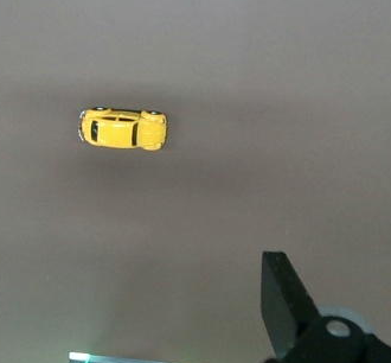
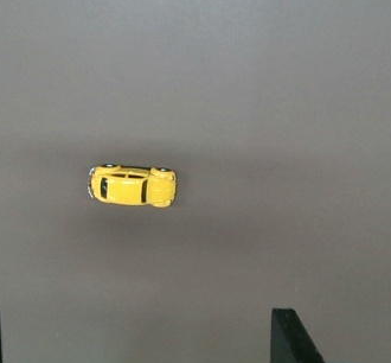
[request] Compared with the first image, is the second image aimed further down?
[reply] no
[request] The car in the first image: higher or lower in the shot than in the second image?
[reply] higher
